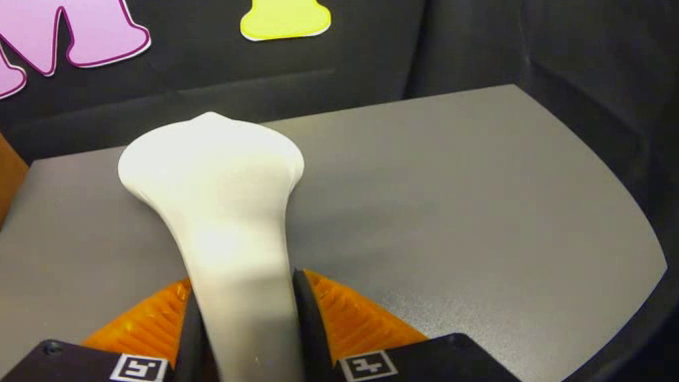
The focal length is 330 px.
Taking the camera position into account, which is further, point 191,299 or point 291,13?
point 291,13

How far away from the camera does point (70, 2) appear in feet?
0.977

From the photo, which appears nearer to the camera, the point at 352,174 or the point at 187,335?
the point at 187,335

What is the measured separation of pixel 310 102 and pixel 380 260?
23.19 inches

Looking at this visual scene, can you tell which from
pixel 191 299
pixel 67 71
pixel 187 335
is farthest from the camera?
pixel 67 71

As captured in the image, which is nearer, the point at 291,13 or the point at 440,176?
the point at 440,176

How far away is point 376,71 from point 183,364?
0.750m

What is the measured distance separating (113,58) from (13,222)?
1.357 ft

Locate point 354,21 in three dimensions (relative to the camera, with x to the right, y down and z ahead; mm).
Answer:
(48, -385, 584)

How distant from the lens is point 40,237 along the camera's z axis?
15.4 centimetres

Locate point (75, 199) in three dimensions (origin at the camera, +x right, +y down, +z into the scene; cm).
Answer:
(-18.8, 1.5, 18.3)

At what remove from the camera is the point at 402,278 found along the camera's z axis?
17.0 centimetres

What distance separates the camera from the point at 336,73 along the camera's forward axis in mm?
668

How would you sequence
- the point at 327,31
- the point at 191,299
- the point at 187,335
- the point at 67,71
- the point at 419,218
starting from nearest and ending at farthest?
1. the point at 187,335
2. the point at 191,299
3. the point at 419,218
4. the point at 67,71
5. the point at 327,31

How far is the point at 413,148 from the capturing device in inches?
9.14

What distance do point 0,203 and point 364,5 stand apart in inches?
27.17

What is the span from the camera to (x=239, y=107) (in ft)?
2.037

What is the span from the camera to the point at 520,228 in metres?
0.193

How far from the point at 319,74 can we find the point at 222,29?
0.237m

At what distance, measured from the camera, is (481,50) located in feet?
2.076

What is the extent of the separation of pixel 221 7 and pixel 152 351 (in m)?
0.571

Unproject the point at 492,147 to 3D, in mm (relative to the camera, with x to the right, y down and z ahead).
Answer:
(124, -33, 241)

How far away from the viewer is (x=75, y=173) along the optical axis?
202 millimetres
